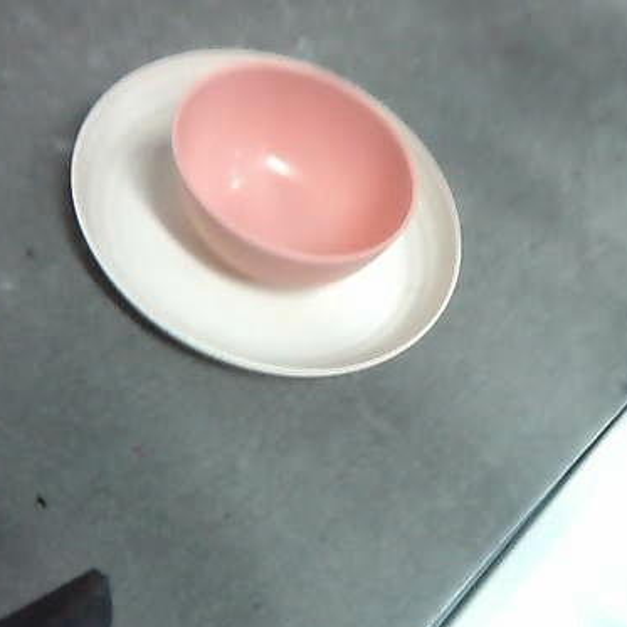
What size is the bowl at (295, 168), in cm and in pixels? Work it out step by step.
Real size: about 12.0 cm
Edge pixels: (267, 59), (324, 282)
Size in the image = sqrt((324 - 267)^2 + (282 - 59)^2) = 230 px
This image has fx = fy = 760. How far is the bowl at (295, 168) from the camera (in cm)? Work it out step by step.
Distance from the camera = focal length * real size / size in the image = 760 * 12.0 / 230 = 39.7 cm
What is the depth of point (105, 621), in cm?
12.3
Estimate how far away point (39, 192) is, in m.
0.382
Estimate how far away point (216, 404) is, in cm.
36.5
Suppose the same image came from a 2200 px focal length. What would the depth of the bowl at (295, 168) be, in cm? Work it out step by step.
Distance from the camera = focal length * real size / size in the image = 2200 * 12.0 / 230 = 114.8 cm
